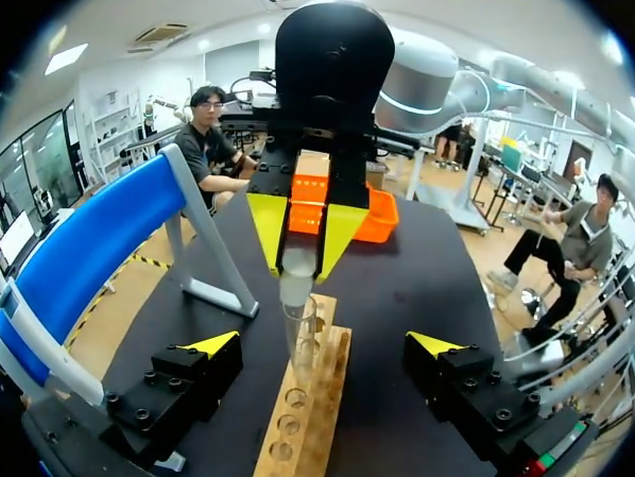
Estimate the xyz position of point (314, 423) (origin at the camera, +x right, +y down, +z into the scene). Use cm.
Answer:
(-0.4, 22.2, 20.5)

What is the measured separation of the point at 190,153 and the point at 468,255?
1.368 metres

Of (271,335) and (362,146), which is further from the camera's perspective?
(271,335)

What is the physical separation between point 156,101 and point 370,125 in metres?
2.793

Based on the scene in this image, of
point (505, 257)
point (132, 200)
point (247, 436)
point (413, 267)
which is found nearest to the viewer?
point (132, 200)

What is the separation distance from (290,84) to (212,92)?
4.251ft

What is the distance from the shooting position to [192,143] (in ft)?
3.560

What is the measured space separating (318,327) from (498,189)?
8.170 feet

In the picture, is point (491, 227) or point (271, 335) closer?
point (271, 335)

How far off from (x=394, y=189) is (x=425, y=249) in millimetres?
2280

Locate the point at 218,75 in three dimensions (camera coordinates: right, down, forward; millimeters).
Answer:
(-2572, -4283, 4318)

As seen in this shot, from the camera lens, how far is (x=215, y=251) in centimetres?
27.1

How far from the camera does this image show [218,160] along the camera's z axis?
1.401 meters

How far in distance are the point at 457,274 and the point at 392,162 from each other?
3373 mm

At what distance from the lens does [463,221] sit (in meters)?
1.885

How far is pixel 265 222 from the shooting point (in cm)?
10.3

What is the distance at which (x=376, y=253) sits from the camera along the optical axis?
47.9 centimetres

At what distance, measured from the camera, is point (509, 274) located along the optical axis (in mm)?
1385

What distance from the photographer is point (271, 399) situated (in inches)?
9.43

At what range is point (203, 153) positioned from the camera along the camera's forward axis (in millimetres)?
1195

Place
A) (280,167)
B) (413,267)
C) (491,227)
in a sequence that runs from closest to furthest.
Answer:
(280,167) < (413,267) < (491,227)

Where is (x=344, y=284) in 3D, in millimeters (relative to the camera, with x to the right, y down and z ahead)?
(50, 84, 410)
